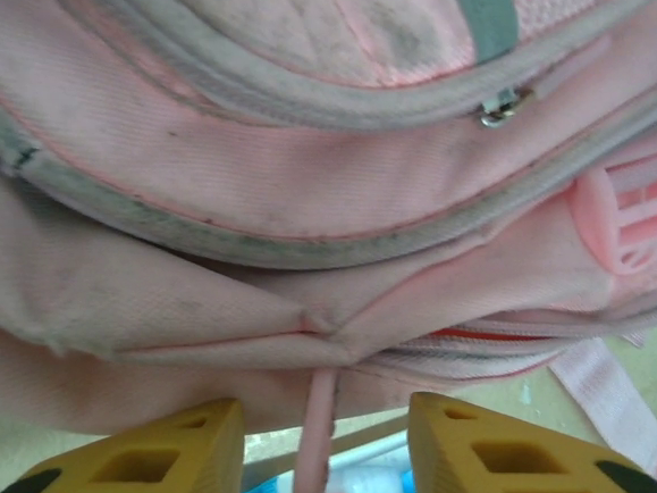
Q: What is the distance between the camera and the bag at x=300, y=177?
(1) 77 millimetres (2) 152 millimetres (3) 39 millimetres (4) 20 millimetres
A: (1)
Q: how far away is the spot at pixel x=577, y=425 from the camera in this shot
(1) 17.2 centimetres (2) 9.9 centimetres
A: (1)
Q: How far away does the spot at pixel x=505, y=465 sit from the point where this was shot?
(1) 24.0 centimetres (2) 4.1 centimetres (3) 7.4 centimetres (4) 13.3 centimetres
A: (3)
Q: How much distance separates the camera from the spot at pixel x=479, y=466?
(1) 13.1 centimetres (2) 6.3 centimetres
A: (2)
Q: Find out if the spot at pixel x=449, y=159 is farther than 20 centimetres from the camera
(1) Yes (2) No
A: (2)
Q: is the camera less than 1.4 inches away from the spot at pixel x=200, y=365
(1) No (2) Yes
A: (1)
